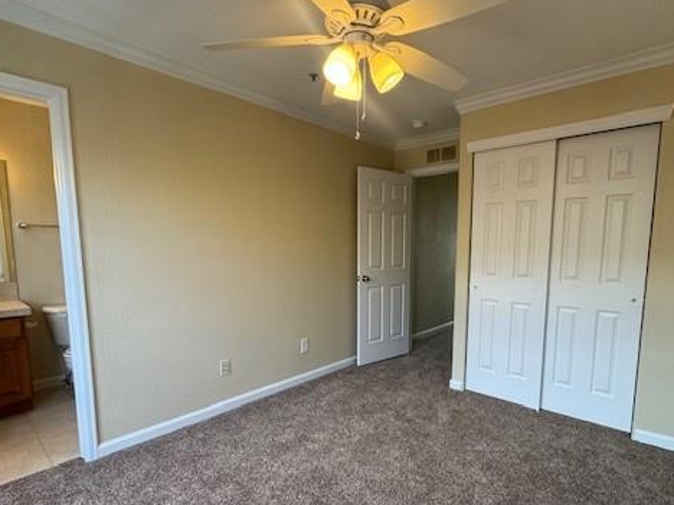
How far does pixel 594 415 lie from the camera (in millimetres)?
2455

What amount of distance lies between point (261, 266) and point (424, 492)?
6.48ft

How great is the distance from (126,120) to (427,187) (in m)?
3.60

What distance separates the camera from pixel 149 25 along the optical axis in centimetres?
213

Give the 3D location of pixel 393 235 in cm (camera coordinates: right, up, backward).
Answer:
(62, 16, -399)

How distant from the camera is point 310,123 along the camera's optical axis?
3429 millimetres

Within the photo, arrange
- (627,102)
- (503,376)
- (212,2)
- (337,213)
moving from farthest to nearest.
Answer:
(337,213) > (503,376) > (627,102) > (212,2)

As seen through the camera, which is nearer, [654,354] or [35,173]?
[654,354]

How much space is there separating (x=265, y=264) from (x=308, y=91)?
4.44ft

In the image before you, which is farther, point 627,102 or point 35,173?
point 35,173

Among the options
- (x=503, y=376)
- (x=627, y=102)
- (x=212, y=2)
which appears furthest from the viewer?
(x=503, y=376)

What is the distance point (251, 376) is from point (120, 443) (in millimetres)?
968

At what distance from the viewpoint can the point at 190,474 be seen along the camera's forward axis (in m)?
2.01

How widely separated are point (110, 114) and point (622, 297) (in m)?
3.37

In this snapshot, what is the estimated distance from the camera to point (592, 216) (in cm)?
251

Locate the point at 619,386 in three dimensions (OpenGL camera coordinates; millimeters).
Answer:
(1917, -912, -2348)

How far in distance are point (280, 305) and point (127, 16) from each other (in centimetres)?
206

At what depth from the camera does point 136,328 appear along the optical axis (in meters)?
2.38

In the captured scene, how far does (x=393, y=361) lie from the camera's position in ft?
12.7

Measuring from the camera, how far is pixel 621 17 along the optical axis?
1.93m

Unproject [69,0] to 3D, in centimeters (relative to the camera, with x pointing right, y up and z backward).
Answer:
(-125, 117, -195)

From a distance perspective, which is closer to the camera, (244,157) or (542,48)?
(542,48)

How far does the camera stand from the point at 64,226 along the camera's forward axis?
213 centimetres
